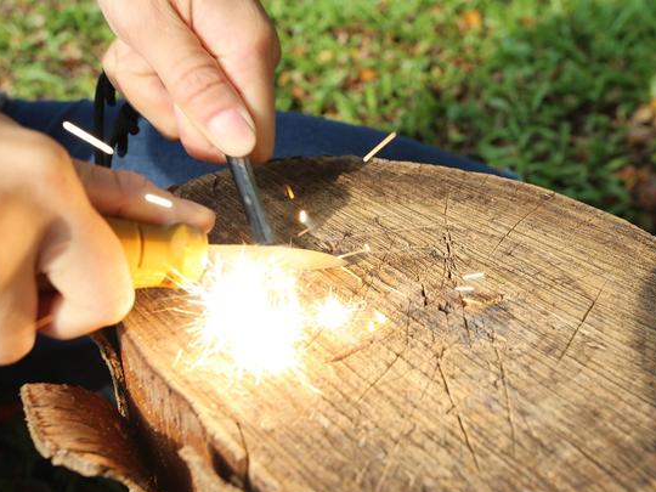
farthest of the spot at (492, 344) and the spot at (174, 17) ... The spot at (174, 17)
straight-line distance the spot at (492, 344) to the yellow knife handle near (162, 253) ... 12.9 centimetres
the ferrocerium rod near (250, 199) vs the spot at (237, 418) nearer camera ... The spot at (237, 418)
